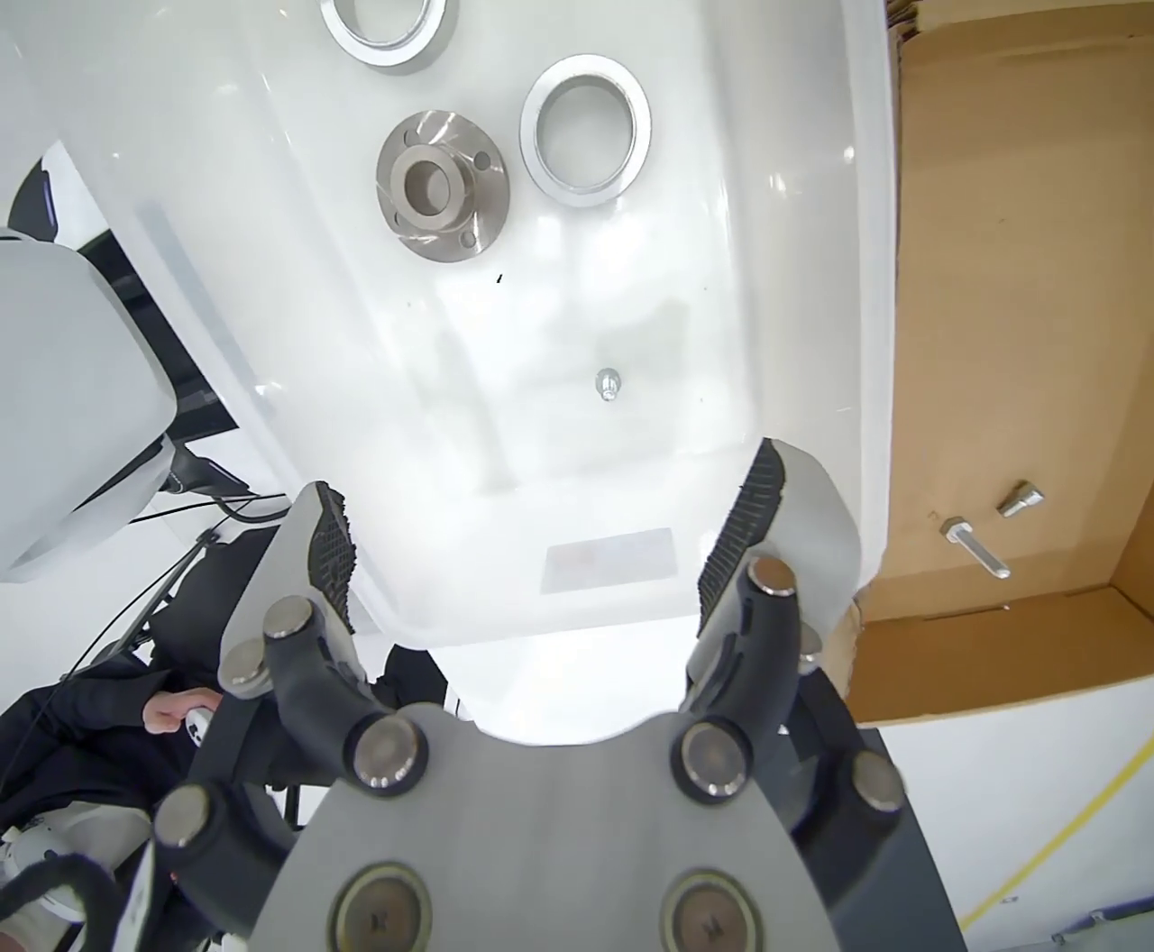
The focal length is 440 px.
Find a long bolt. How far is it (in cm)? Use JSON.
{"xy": [974, 547], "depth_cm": 21.8}
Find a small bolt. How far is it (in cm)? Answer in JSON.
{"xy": [609, 385], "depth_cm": 21.3}
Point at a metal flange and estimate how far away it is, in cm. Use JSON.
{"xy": [442, 184], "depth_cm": 16.7}
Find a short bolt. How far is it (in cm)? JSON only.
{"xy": [1019, 498], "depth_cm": 21.6}
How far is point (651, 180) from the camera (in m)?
0.173
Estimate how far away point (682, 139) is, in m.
0.164
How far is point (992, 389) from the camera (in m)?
0.195
